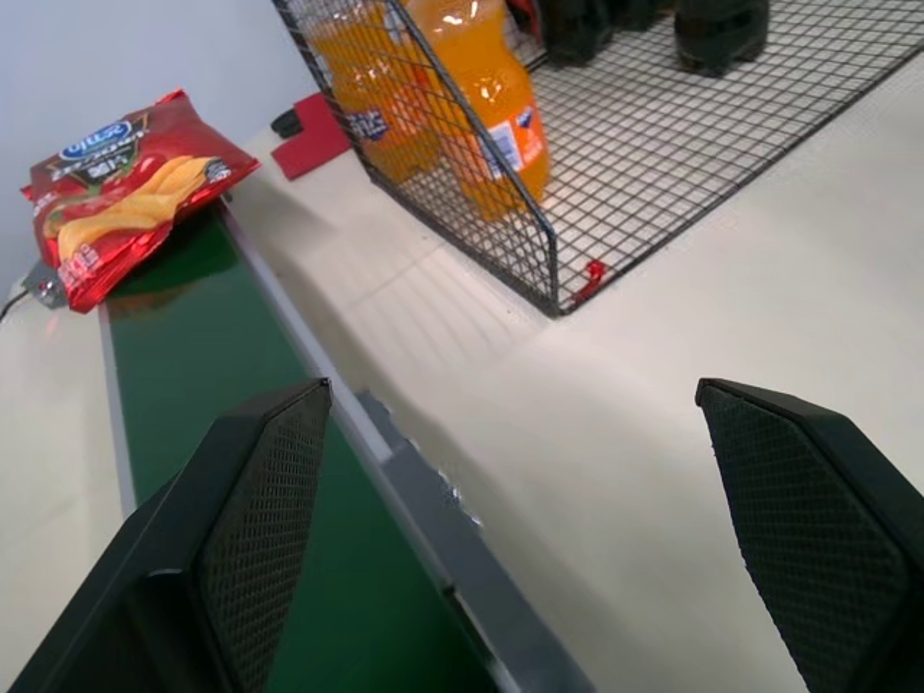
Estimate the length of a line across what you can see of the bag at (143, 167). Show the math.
Actual size ≈ 14.4 cm
Endpoints: (42, 255), (200, 119)
Size in the image = sqrt((200 - 42)^2 + (255 - 119)^2) = 208 px
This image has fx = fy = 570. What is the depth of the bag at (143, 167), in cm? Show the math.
Depth = focal length * actual size / size in the image = 570 * 14.4 / 208 = 39.5 cm
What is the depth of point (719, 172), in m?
0.32
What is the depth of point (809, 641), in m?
0.07
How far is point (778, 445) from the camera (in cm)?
7.9
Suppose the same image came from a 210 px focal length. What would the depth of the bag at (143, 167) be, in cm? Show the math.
Depth = focal length * actual size / size in the image = 210 * 14.4 / 208 = 14.5 cm
